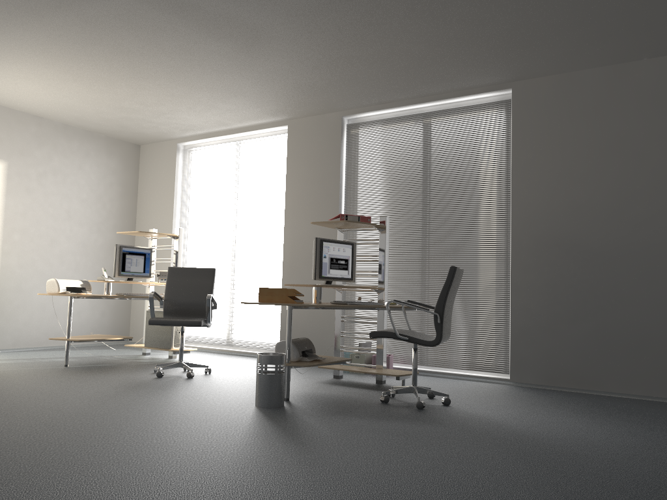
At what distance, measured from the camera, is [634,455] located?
10.1 ft

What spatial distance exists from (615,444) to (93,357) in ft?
18.2

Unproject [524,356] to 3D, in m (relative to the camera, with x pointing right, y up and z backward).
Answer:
(1.82, -1.02, -5.51)

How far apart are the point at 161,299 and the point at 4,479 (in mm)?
3360

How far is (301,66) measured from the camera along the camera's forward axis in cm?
555

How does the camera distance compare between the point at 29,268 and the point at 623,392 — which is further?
the point at 29,268

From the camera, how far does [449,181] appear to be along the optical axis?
614cm

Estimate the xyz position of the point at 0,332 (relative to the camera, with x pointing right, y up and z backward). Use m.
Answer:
(-4.03, -1.00, -7.00)

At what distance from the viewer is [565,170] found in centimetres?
544

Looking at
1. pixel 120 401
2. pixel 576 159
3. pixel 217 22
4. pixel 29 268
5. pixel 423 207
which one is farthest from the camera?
pixel 29 268

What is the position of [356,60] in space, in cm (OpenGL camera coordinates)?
(21, 176, -537)

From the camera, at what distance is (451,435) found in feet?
11.2

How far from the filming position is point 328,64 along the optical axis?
5494 millimetres

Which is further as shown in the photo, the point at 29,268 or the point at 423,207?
the point at 29,268

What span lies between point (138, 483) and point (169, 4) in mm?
3530

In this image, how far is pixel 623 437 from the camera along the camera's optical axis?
11.5 feet

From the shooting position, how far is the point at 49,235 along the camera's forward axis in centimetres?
753

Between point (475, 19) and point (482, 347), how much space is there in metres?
3.09

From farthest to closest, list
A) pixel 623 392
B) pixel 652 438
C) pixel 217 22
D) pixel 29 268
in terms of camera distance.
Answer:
1. pixel 29 268
2. pixel 623 392
3. pixel 217 22
4. pixel 652 438

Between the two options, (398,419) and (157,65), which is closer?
(398,419)

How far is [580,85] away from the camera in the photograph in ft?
17.8

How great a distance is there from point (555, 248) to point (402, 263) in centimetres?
162

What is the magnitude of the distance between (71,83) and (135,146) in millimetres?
2512
